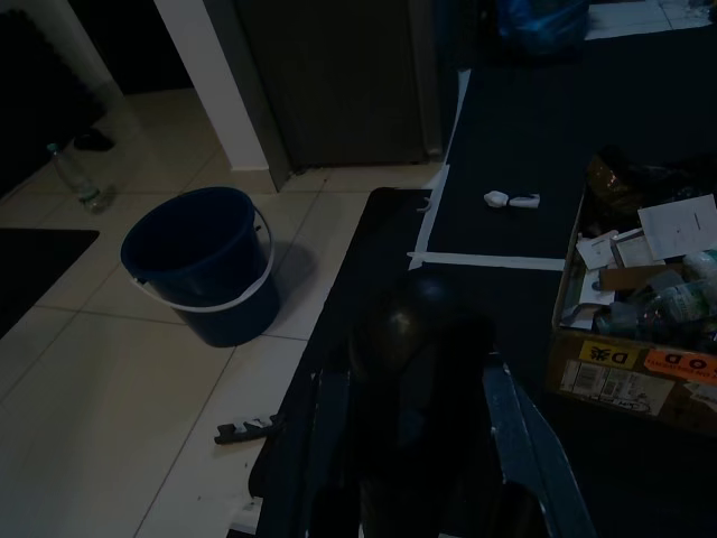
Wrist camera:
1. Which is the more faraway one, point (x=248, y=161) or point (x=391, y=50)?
Point (x=248, y=161)
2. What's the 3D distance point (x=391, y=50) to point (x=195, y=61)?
46.0 cm
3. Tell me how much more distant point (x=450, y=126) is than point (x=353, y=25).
29.6 cm
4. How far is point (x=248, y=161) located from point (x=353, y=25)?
45.7 cm
